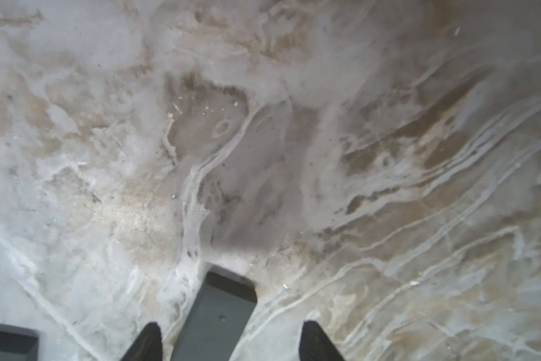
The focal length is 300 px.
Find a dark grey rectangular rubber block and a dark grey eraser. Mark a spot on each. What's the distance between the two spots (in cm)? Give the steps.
Dark grey rectangular rubber block: at (225, 300), depth ≈ 12.8 cm
Dark grey eraser: at (4, 353), depth ≈ 13.0 cm
Offset in the image plane ≈ 10.1 cm
Depth offset = 13.0 - 12.8 = 0.2 cm
Straight-line distance = sqrt(offset in the image plane^2 + depth offset^2) = sqrt(10.1^2 + 0.2^2) = 10.1 cm
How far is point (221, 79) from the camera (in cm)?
11.6
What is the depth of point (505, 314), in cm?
14.4
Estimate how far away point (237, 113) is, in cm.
11.9
